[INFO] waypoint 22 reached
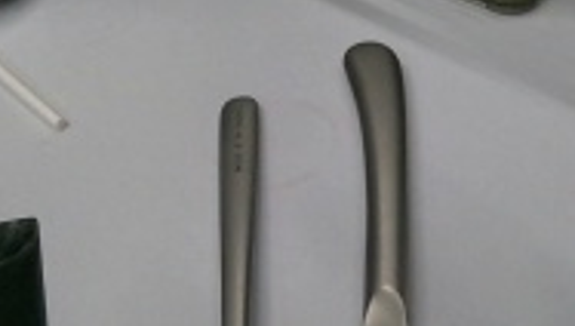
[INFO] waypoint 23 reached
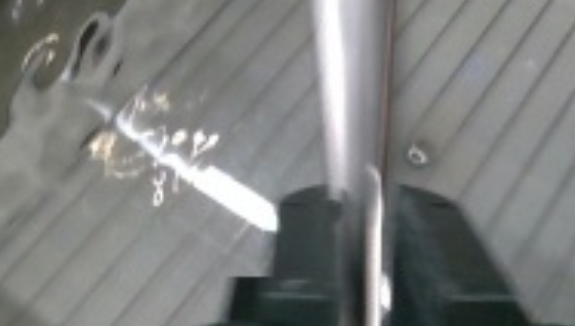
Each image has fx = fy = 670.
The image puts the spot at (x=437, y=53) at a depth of 19.5 centimeters.
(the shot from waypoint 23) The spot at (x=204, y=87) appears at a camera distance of 18.9 centimeters.
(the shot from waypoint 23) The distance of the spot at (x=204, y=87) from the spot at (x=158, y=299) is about 6.1 centimeters.
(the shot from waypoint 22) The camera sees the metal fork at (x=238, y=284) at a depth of 17.7 centimeters.
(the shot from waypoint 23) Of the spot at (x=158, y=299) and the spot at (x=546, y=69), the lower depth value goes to the spot at (x=158, y=299).
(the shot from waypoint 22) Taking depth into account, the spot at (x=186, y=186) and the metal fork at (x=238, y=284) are 4.5 centimeters apart.
